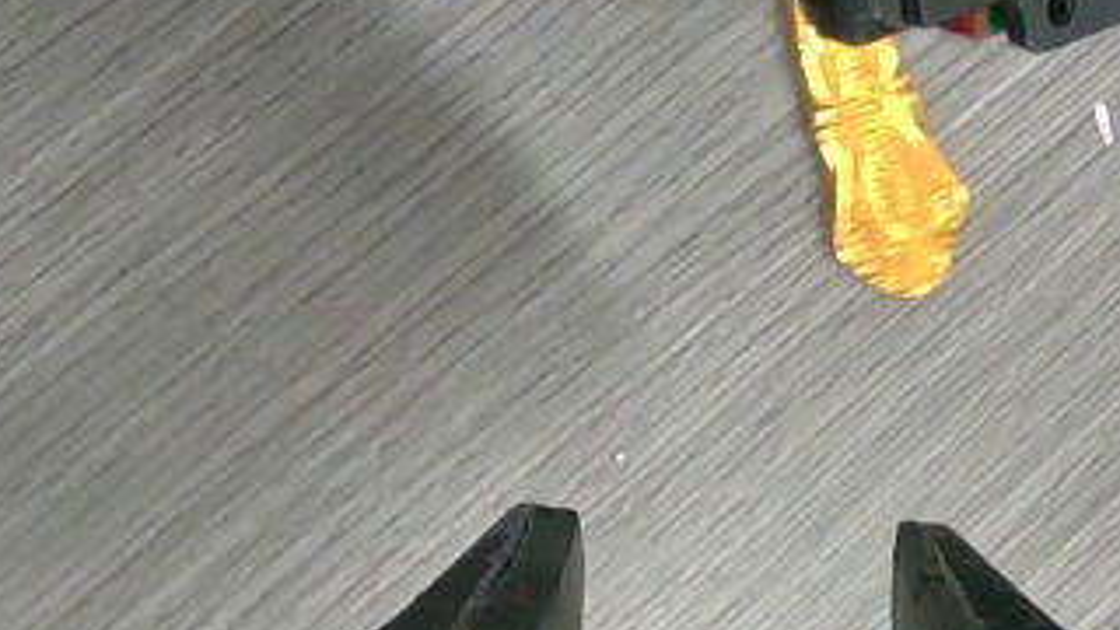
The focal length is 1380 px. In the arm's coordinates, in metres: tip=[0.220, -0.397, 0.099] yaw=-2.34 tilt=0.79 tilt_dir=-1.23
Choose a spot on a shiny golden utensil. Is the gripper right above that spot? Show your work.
Shiny golden utensil: pixel (894, 187)
Spot straight below the gripper: (524, 401)
Error right in the image ≈ 0.067 m
Error up in the image ≈ 0.034 m
Image right, in the arm's axes = (cos(yaw), sin(yaw)) = (cos(-2.34), sin(-2.34)) = (-0.696, -0.718)
Image up, in the arm's axes = (-sin(yaw), cos(yaw)) = (0.718, -0.696)
Move = error right · image right + error up · image up = 0.067 · (-0.696, -0.718) + 0.034 · (0.718, -0.696) = (-0.022, -0.072) m
Goal = tip + move = (0.220, -0.397) + (-0.022, -0.072) = (0.198, -0.469) m
Distance to move = √((-0.022)² + (-0.072)²) = 0.075 m
Lined up (within 0.02 m)? 0.075 ≥ 0.02, so no
